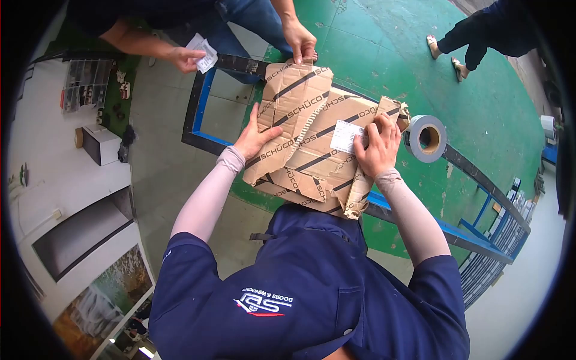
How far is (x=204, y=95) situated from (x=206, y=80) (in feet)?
0.189

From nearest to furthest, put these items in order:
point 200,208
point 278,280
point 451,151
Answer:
point 278,280
point 200,208
point 451,151

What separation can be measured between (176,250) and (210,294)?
5.10 inches

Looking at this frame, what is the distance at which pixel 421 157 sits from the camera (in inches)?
17.31

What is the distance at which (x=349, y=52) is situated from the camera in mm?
1059

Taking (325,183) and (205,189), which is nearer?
(205,189)

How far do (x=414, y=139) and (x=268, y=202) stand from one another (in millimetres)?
1309

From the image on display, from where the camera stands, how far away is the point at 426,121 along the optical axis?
0.409 meters

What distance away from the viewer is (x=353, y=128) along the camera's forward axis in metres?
0.438

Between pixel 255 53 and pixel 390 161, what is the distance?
4.157ft

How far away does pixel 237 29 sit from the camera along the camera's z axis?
1.019 m

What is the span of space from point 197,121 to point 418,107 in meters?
1.442

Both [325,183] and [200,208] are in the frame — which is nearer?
[200,208]

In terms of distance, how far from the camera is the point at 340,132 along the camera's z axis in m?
0.446

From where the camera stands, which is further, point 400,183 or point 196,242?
point 400,183

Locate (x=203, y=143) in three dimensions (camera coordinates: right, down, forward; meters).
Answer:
(-0.314, -0.108, 0.603)

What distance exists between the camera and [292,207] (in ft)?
1.957

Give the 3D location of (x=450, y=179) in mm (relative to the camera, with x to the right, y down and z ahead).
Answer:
(1388, 46, 1149)

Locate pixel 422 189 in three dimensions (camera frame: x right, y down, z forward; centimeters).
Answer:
(110.2, 13.3, 124.2)

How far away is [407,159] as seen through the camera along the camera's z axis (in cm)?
121.1

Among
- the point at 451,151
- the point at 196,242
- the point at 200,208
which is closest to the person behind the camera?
the point at 196,242

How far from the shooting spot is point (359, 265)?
25.4cm

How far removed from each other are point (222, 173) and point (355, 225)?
39.5cm
